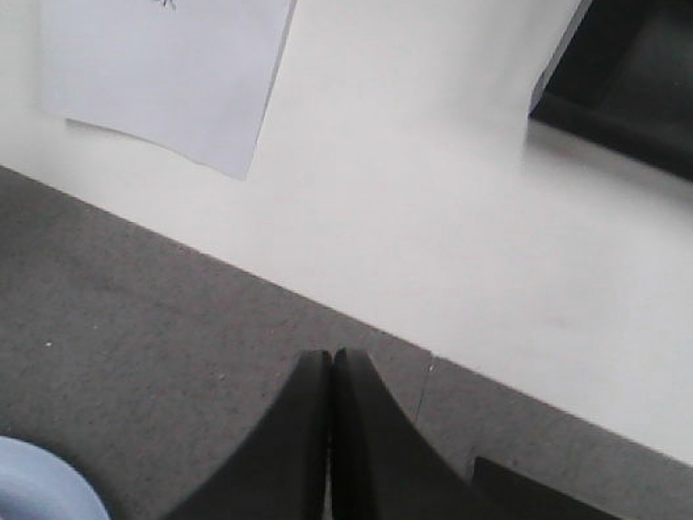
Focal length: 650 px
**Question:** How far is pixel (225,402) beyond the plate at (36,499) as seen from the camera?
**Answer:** 11.8 centimeters

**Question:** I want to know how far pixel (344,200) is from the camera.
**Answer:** 61.6 centimeters

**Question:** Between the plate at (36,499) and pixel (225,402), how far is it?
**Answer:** 16.6 centimeters

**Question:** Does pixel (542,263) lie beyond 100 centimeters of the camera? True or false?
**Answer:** false

